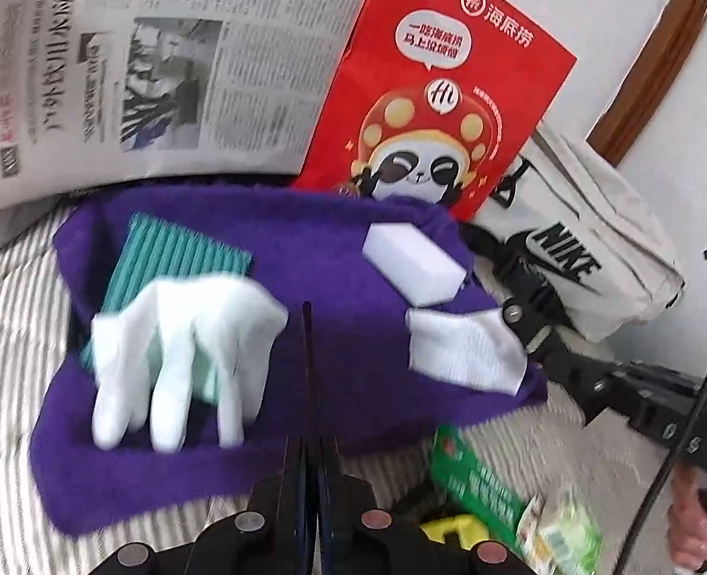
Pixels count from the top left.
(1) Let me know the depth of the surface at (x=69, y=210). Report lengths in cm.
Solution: That's 25.1 cm.
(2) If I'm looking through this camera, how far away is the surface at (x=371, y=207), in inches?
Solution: I'd estimate 13.5 in.
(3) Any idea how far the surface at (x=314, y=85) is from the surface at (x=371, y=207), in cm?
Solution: Roughly 12.6 cm in a straight line.
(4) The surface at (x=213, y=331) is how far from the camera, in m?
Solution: Around 0.156 m.
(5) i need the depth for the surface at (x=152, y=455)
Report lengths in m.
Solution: Roughly 0.135 m from the viewpoint.
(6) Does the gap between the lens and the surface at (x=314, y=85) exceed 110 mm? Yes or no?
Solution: Yes
